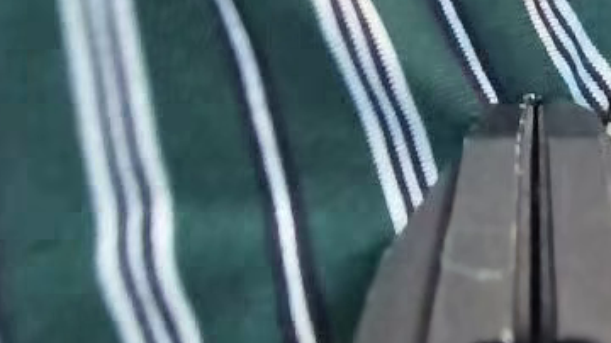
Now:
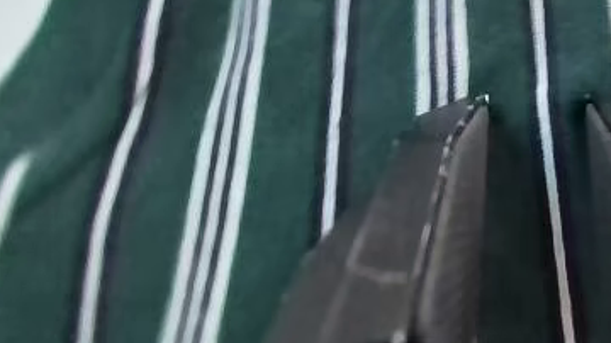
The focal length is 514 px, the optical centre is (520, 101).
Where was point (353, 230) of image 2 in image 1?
on the gripper
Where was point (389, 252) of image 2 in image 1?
on the gripper
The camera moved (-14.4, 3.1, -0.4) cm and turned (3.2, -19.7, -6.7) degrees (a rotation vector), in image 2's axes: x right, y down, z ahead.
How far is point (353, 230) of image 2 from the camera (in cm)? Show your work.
In image 1: it moves with the camera, so can't triangulate
Depth by eye: about 6.4 cm
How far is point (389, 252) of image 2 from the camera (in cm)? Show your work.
In image 1: it moves with the camera, so can't triangulate
Depth by eye: about 6.0 cm
